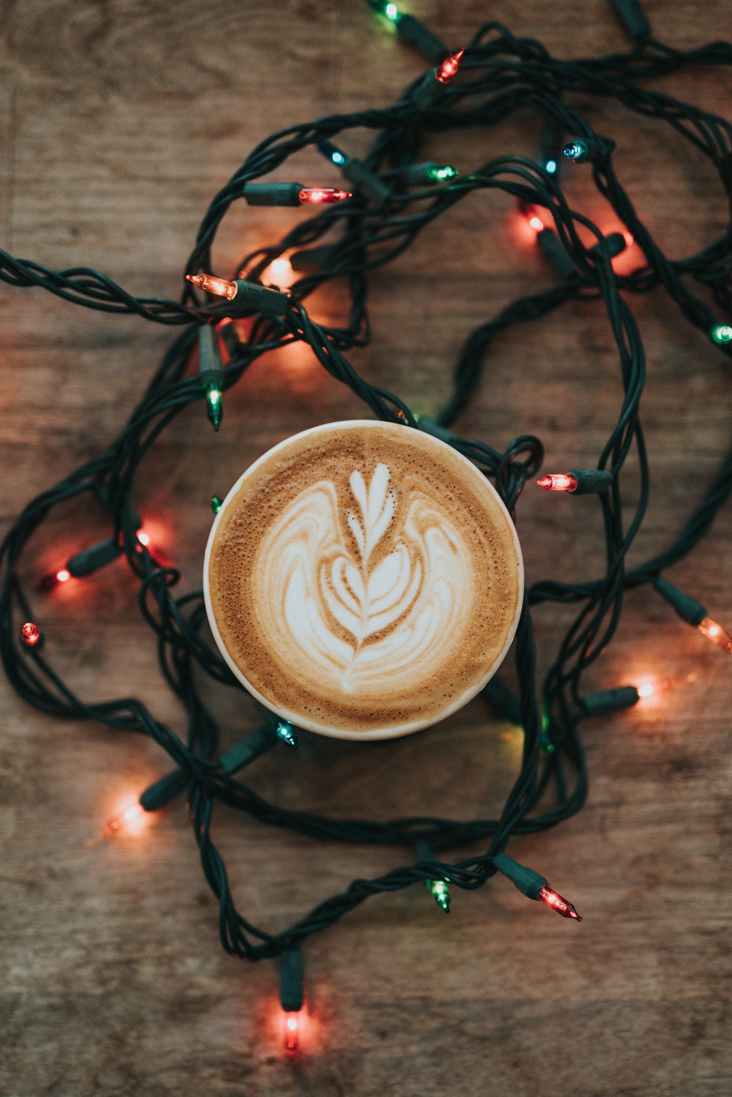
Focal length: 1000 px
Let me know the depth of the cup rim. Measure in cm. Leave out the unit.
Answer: 27.3
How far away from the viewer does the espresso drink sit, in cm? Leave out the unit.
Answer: 27.7
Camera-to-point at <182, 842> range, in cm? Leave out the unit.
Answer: 31.8
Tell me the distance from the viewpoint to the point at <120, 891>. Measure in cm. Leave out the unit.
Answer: 31.6
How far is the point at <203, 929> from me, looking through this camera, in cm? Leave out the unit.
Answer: 31.5
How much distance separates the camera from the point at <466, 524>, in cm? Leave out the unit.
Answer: 27.9
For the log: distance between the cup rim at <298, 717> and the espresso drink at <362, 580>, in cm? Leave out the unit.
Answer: 4.1
